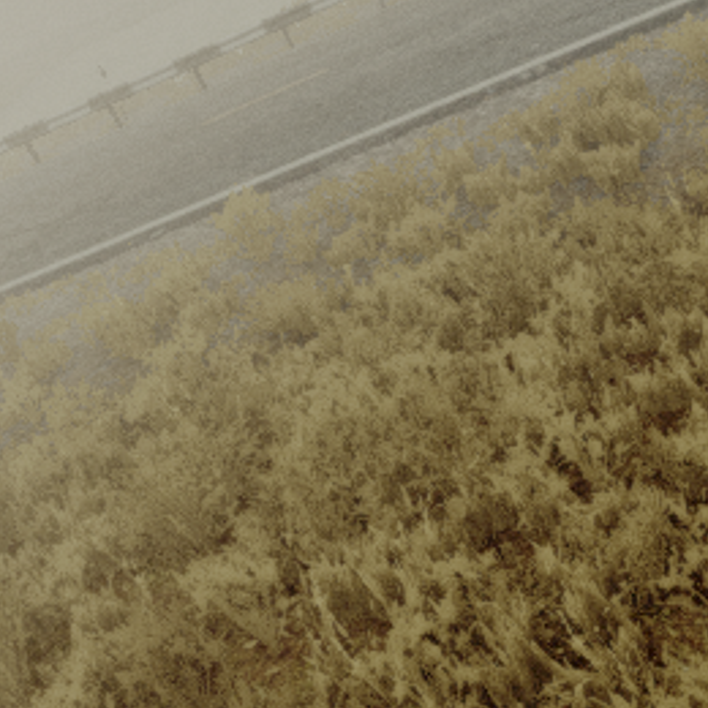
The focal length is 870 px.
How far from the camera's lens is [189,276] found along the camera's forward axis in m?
8.05

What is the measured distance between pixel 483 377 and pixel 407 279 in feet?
4.85

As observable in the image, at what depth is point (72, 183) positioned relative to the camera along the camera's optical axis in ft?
45.7

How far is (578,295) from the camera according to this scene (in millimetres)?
5488

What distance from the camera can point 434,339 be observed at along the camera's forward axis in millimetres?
6109

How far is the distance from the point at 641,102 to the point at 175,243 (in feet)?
16.9

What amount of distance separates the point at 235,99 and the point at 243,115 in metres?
1.47

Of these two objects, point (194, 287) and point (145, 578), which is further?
point (194, 287)

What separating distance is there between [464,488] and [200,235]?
6069 mm

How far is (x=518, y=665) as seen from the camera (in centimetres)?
398

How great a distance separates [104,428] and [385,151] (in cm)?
487

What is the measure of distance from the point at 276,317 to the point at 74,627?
2.65 metres

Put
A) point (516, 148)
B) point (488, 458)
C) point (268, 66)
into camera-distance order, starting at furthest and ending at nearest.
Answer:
point (268, 66) > point (516, 148) > point (488, 458)

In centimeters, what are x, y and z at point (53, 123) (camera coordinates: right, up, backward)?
(-626, 475, -1715)

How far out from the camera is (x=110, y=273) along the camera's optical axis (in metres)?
10.2

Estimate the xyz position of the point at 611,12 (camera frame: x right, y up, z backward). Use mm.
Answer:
(3077, 4071, -9984)

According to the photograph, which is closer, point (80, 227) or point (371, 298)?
point (371, 298)

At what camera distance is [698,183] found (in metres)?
6.06

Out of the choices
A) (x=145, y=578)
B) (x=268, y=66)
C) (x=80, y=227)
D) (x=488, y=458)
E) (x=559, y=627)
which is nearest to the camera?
(x=559, y=627)

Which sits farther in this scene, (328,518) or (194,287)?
(194,287)

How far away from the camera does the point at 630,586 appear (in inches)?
161

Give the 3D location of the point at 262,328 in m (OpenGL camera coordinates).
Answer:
(-0.73, 0.24, -7.01)
